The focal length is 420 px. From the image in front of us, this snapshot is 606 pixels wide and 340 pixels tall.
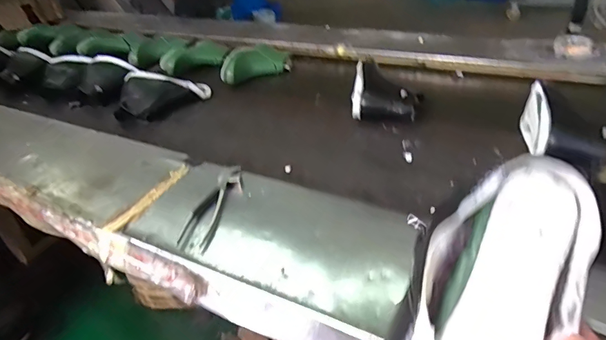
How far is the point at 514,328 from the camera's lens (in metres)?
0.265

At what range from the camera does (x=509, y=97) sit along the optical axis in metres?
1.039

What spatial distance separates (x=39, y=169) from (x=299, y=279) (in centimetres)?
65.7

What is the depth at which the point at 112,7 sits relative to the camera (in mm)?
1754

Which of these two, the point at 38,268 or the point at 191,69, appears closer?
the point at 191,69

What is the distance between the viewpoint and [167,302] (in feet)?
4.287

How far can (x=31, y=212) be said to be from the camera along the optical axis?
78.8 cm

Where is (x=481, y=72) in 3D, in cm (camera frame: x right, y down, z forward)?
(46.1, -25.3, 108.4)

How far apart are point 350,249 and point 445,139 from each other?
1.289 ft

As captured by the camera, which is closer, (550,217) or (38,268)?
(550,217)

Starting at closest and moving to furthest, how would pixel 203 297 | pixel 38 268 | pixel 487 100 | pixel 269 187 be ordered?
pixel 203 297 → pixel 269 187 → pixel 487 100 → pixel 38 268

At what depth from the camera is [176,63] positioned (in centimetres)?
120.3

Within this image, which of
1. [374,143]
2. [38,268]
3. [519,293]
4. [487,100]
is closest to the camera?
[519,293]

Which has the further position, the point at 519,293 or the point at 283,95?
the point at 283,95

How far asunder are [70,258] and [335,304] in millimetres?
1261

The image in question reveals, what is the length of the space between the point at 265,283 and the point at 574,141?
57.8cm

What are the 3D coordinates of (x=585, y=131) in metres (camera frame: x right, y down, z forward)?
(0.490, -0.067, 0.729)

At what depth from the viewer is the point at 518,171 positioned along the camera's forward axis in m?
0.282

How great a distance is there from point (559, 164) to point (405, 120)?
2.064 feet

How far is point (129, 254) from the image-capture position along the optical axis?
0.642 m

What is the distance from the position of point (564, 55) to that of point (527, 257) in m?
0.961

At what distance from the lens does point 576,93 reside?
0.950 meters

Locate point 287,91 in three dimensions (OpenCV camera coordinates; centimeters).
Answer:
(-4.0, -20.6, 110.2)
